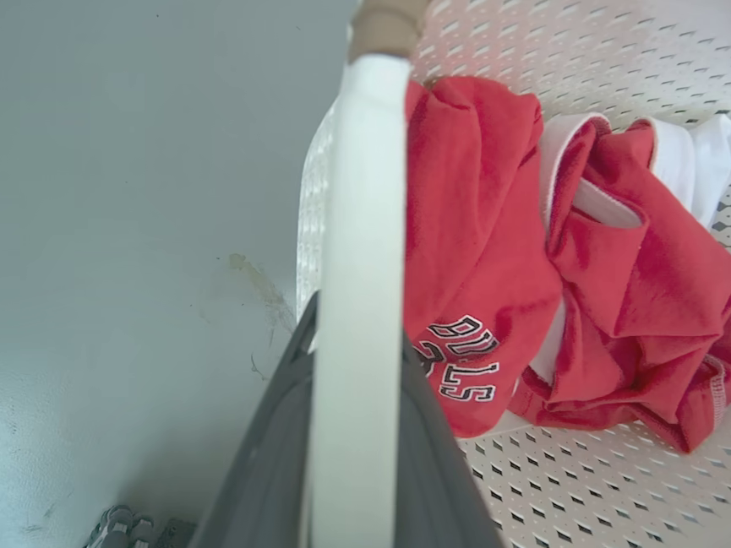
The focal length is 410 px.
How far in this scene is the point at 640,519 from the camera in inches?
7.35

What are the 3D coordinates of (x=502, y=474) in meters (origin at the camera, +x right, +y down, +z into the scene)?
(0.068, 0.101, 0.206)

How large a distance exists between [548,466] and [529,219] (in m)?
0.131

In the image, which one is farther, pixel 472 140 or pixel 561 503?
pixel 561 503

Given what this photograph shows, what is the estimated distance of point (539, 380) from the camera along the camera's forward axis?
0.647 feet

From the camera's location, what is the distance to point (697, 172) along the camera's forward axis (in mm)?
202

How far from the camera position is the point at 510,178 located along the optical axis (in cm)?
14.4

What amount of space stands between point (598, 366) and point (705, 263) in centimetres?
6.1

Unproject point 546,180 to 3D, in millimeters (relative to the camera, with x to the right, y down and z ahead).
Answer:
(71, -37, 166)

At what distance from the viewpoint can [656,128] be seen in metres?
0.187

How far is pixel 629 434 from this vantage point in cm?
22.0

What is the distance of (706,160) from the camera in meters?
0.203

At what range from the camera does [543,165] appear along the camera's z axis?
0.168 m

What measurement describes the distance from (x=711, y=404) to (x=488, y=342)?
0.136 m

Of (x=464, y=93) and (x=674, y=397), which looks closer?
(x=464, y=93)

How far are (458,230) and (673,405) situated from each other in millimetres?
151

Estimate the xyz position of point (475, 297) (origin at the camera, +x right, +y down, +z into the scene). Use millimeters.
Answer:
(39, 9, 151)

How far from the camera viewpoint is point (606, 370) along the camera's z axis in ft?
0.636

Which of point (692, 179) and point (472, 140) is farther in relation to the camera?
point (692, 179)
